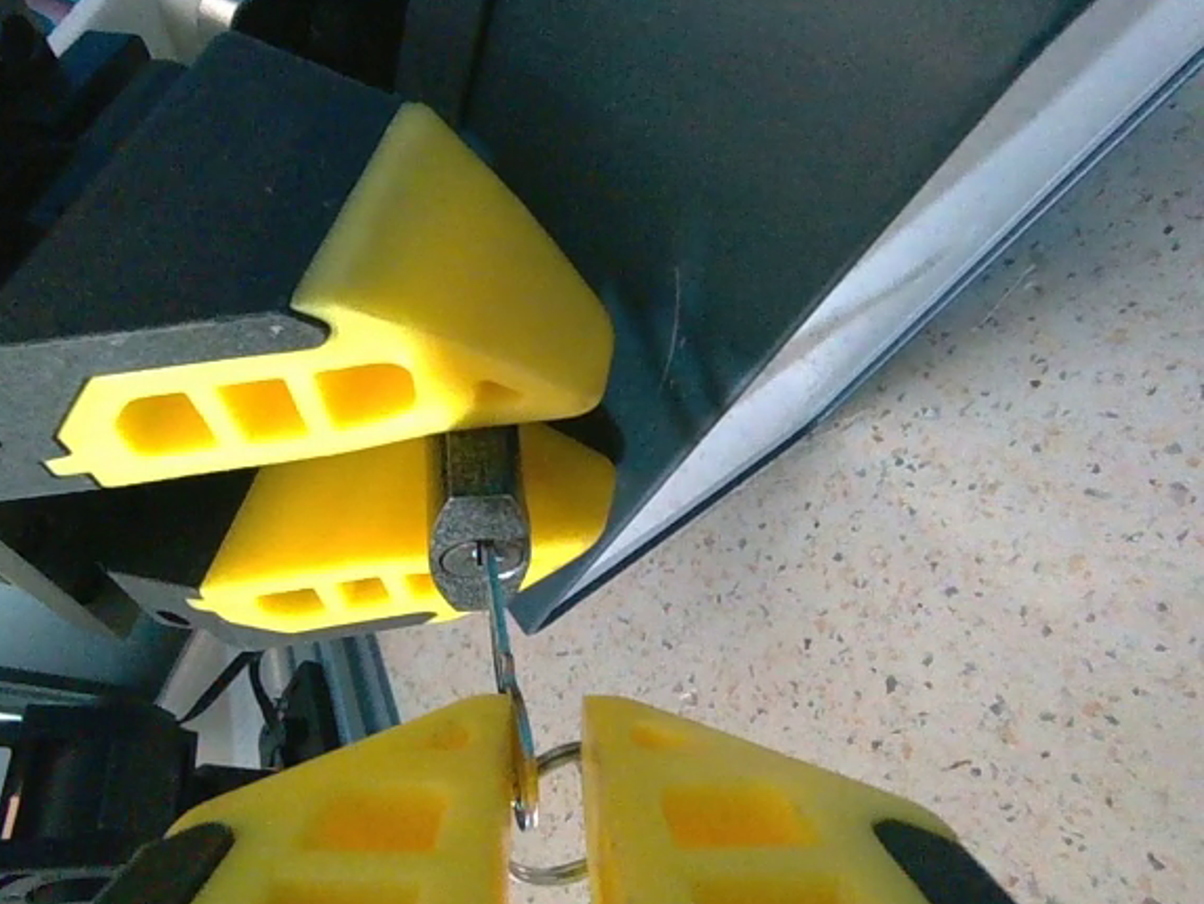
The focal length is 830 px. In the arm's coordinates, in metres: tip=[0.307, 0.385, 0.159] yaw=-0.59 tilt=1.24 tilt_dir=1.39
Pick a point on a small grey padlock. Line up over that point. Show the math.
Small grey padlock: at (480, 518)
Going straight down, the gripper lands at: (1081, 844)
Offset right in the image ≈ -0.001 m
Offset up in the image ≈ 0.025 m
Image right, in the arm's axes = (cos(yaw), sin(yaw)) = (cos(-0.59), sin(-0.59)) = (0.831, -0.556)
Image up, in the arm's axes = (-sin(yaw), cos(yaw)) = (0.556, 0.831)
Move = offset right × image right + offset up × image up = -0.001 × (0.831, -0.556) + 0.025 × (0.556, 0.831) = (0.013, 0.021) m
Target = tip + move = (0.307, 0.385) + (0.013, 0.021) = (0.320, 0.406) m
Length of the move = √(0.013² + 0.021²) = 0.025 m
Lined up before the move (within 0.02 m)? 0.025 ≥ 0.02, so no
